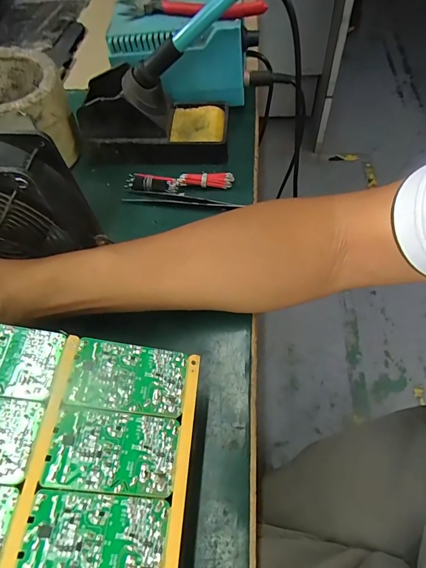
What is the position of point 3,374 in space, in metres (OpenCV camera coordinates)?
(-0.109, 0.047, 0.181)

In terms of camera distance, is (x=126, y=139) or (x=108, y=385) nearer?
(x=108, y=385)

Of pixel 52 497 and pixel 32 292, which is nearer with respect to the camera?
pixel 52 497

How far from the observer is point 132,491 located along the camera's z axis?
0.561 ft

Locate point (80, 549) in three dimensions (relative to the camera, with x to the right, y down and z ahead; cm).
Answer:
(-5.9, 11.9, 15.7)

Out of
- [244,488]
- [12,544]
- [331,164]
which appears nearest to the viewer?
[12,544]

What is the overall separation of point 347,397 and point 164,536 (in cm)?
93.7

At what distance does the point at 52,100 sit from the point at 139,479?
323 millimetres

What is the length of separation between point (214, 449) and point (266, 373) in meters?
0.828

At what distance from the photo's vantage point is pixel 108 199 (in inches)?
13.99

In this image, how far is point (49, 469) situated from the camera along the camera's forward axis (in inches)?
6.62

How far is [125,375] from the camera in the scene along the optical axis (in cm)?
19.6

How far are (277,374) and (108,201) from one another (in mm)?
817

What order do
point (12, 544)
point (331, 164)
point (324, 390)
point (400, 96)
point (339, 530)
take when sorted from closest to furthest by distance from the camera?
1. point (12, 544)
2. point (339, 530)
3. point (324, 390)
4. point (331, 164)
5. point (400, 96)

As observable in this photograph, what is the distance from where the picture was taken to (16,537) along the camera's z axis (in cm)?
15.4

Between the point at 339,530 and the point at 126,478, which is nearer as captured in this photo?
the point at 126,478

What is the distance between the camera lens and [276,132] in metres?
1.641

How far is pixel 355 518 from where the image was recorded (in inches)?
13.97

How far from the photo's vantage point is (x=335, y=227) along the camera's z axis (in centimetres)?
25.4

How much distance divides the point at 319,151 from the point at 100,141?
1353 mm

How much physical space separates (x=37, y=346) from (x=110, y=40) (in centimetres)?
32.2

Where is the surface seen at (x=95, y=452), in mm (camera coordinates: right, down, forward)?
(-59, 84, 175)

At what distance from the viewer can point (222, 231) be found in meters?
0.249
